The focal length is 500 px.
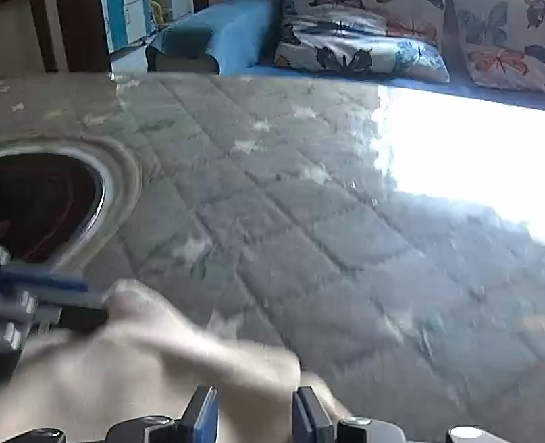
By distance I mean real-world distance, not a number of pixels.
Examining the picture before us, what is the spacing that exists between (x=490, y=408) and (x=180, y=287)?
0.542 feet

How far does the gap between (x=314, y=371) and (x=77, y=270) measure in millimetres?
151

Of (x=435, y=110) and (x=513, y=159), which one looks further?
(x=435, y=110)

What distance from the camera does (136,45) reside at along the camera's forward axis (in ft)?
11.185

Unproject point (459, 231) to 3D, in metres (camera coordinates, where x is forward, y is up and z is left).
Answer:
(0.298, -0.004, -0.116)

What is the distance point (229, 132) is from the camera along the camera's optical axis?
42.3cm

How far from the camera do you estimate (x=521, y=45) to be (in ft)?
5.032

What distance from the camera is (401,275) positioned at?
0.866 ft

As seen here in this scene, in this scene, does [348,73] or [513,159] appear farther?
[348,73]

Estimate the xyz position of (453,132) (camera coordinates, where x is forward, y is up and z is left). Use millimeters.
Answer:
(423, 81, -160)

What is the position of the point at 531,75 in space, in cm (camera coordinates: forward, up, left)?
(152.3, 52.5, -89.2)

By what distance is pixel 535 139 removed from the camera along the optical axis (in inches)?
16.47

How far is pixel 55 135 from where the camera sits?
451mm

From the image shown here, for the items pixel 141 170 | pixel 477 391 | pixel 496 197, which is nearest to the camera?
pixel 477 391

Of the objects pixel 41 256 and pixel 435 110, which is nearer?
pixel 41 256

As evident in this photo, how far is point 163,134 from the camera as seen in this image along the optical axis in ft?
1.407

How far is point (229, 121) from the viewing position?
1.460 ft

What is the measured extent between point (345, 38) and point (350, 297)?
4.962 ft

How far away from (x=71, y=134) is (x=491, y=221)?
37.2 cm

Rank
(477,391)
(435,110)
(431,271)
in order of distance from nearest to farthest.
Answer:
(477,391)
(431,271)
(435,110)

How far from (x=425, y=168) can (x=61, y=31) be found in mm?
2529

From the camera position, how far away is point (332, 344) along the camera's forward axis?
224mm

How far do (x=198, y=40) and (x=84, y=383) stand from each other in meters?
1.295
